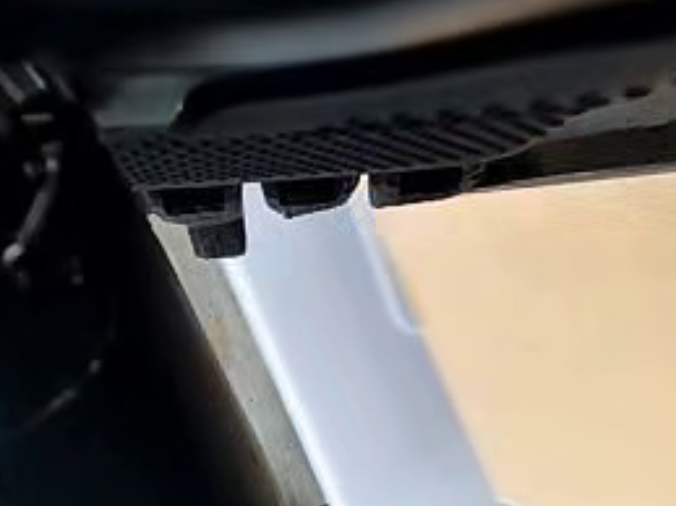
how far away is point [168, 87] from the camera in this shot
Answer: ~6.1 cm
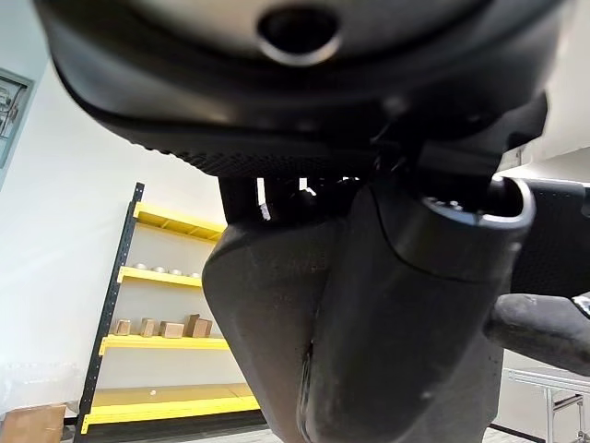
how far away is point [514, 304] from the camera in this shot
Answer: ~10.2 cm
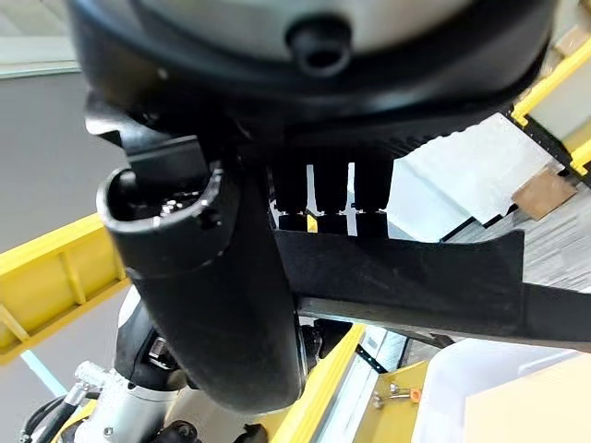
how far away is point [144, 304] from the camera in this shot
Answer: ~6.6 cm
